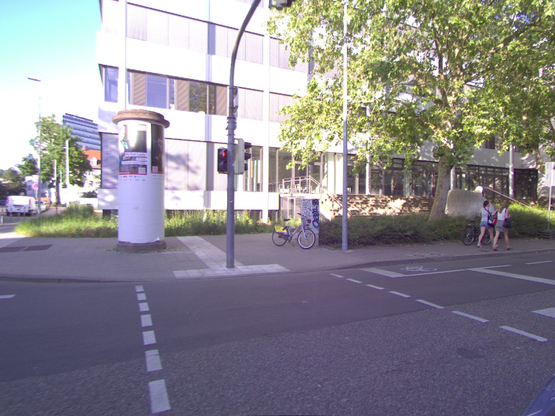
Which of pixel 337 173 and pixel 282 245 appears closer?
pixel 282 245

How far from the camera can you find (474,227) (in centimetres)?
1286

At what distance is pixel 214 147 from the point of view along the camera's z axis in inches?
887

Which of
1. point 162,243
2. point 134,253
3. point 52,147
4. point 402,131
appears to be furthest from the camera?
point 52,147

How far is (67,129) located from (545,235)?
276 feet

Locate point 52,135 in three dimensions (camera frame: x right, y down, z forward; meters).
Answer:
(-46.57, -14.45, 72.76)

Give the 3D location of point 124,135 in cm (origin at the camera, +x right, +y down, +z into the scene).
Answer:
(-459, -209, 1044)

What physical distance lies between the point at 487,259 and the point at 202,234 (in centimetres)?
1050

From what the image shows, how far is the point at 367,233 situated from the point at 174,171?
554 inches

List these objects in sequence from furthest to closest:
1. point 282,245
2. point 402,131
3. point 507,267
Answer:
point 402,131 > point 282,245 > point 507,267

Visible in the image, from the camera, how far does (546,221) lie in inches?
622

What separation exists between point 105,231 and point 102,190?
7.10 m

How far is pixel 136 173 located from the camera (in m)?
10.4

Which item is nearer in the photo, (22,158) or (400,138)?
(400,138)

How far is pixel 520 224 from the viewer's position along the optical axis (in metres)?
15.1

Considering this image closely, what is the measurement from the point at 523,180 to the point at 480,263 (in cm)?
3805

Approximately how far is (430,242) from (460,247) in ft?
3.66

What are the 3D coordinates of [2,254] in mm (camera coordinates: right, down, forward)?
(-7581, 1240, 9768)

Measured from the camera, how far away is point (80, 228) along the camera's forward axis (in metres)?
14.9

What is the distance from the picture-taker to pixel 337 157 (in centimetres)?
2739

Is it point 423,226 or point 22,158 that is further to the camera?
point 22,158

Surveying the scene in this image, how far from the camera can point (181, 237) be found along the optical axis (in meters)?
13.6

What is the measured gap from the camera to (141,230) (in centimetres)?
1043
